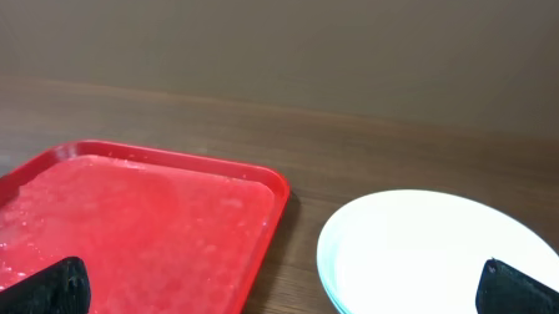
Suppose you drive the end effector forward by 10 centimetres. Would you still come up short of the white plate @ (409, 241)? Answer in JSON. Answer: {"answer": true}
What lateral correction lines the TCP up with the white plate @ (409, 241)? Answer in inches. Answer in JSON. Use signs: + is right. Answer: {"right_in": 4.5}
